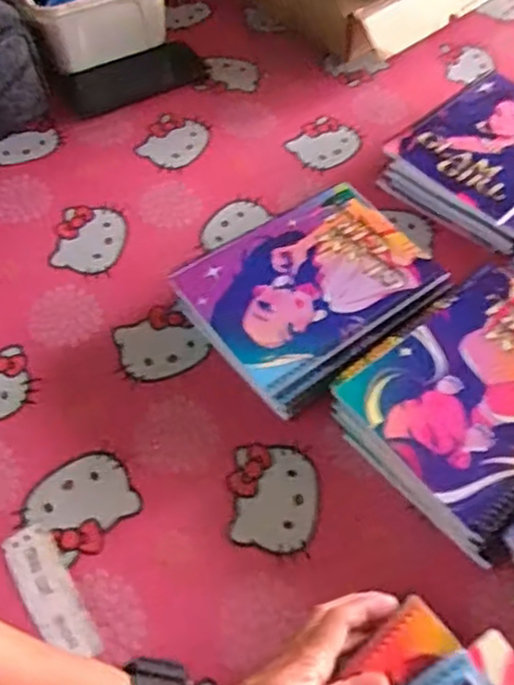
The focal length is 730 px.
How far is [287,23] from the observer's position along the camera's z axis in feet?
3.05

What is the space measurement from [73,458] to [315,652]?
0.835 ft

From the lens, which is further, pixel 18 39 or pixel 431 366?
pixel 18 39

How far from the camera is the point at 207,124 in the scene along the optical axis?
819 millimetres

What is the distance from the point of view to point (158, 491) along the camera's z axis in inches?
23.13

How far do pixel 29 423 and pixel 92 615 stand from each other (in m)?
0.17

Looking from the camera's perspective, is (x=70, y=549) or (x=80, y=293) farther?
(x=80, y=293)

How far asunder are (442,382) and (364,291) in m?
0.11

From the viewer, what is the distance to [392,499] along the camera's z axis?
0.57m

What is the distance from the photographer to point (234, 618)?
53.7cm

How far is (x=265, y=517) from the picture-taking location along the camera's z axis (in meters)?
0.57

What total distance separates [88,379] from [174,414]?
0.275 ft

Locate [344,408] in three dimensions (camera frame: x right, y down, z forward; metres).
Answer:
(0.070, 0.051, 0.574)

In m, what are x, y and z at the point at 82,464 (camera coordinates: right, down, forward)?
(-0.134, 0.093, 0.602)

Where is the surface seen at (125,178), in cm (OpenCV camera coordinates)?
(-13.6, -17.3, 76.4)

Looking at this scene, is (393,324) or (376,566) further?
(393,324)

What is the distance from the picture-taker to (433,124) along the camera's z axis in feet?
2.39

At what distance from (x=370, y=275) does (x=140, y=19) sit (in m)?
0.44

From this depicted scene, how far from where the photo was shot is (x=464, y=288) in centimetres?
63.6

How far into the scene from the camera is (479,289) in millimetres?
628

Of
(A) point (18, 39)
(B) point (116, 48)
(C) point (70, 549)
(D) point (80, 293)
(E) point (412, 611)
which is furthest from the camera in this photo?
(B) point (116, 48)

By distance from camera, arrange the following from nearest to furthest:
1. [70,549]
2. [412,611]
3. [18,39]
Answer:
[412,611], [70,549], [18,39]

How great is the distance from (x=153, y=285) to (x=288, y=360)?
0.17 m
